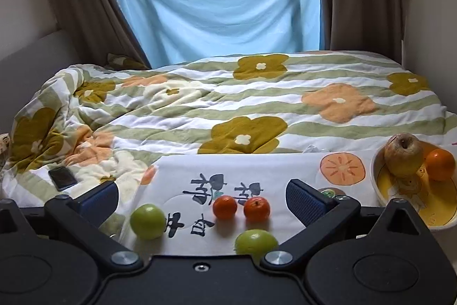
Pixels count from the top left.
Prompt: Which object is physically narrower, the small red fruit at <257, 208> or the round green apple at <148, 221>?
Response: the small red fruit

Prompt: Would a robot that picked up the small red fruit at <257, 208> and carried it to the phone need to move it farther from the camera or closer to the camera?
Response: farther

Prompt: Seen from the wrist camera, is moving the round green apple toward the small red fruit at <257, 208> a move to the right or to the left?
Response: right

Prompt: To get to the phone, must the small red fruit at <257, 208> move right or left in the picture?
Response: left

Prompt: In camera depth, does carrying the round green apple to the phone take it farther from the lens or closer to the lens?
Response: farther

